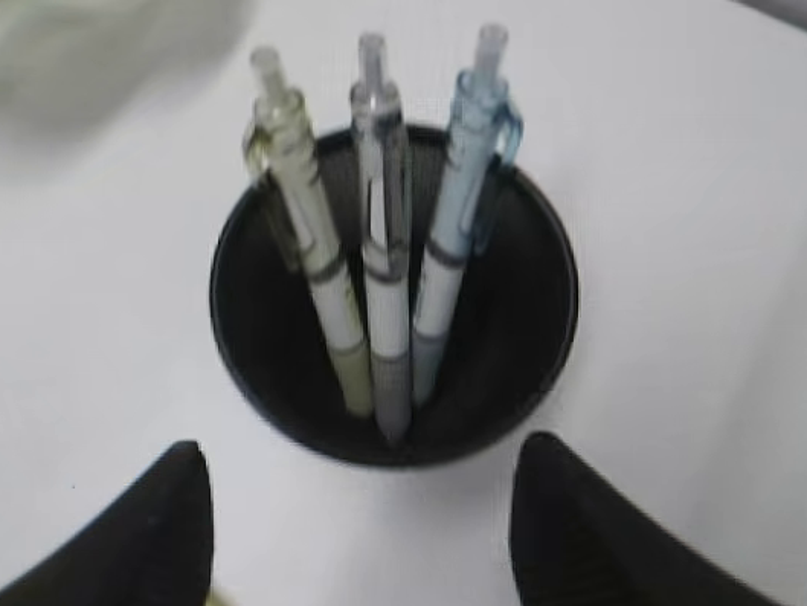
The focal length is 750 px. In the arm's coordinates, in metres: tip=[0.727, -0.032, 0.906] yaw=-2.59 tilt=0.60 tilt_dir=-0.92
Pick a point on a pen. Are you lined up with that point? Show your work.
Pen: pixel (278, 144)
Spot straight below the gripper: (383, 479)
Gap right in the picture ≈ -0.017 m
Gap up in the picture ≈ 0.067 m
Picture right, in the arm's axes = (cos(yaw), sin(yaw)) = (cos(-2.59), sin(-2.59)) = (-0.852, -0.524)
Picture up, in the arm's axes = (-sin(yaw), cos(yaw)) = (0.524, -0.852)
Move = gap right × picture right + gap up × picture up = -0.017 × (-0.852, -0.524) + 0.067 × (0.524, -0.852) = (0.050, -0.048) m
Target = tip + move = (0.727, -0.032) + (0.050, -0.048) = (0.777, -0.080) m
Distance to move = √(0.050² + (-0.048)²) = 0.069 m
Lined up (within 0.02 m)? 0.069 ≥ 0.02, so no
